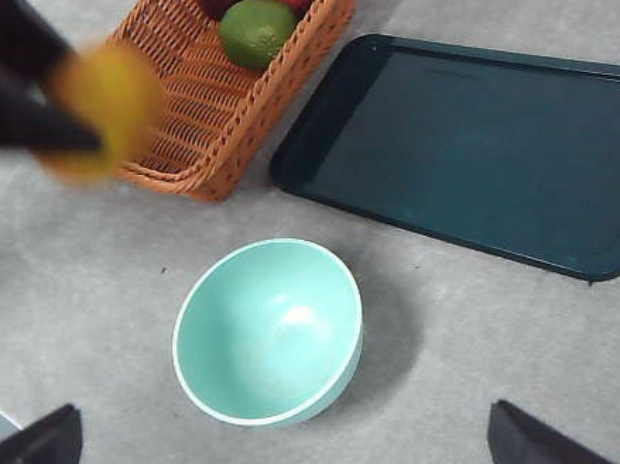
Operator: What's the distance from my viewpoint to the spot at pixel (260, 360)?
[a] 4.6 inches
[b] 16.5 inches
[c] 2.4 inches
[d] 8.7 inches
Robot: b
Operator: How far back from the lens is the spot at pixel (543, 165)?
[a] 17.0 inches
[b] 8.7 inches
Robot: a
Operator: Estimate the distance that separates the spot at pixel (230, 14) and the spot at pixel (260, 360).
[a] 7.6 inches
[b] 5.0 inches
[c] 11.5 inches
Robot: c
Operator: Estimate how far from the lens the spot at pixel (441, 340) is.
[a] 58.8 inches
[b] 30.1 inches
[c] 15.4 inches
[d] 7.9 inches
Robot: c
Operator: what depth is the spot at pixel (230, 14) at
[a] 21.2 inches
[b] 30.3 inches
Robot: a
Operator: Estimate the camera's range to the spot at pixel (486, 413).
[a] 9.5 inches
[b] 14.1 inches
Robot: b
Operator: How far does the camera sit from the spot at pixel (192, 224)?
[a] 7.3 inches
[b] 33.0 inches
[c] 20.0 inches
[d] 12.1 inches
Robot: c
